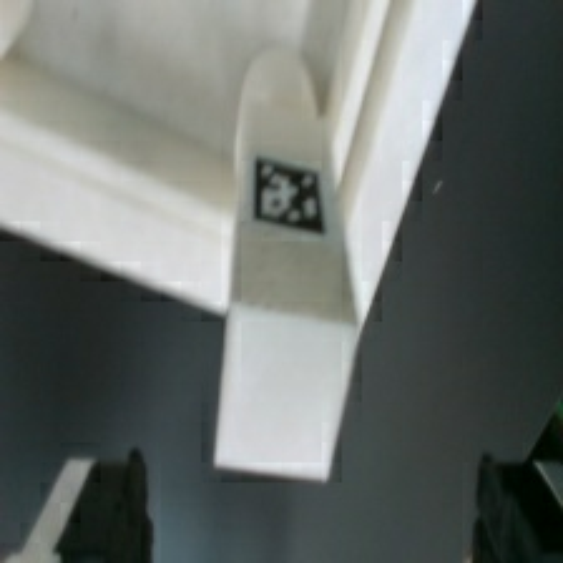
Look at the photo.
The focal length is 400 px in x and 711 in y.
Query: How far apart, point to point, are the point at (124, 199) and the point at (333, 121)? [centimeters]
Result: about 9 centimeters
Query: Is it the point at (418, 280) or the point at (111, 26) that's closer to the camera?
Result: the point at (111, 26)
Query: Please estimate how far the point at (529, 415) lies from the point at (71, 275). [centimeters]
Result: about 28 centimeters
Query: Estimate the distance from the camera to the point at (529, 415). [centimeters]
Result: about 26 centimeters
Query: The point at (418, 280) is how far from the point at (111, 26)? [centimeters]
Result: about 17 centimeters
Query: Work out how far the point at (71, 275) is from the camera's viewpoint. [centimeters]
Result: about 21 centimeters
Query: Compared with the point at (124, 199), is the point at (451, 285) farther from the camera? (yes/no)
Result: yes
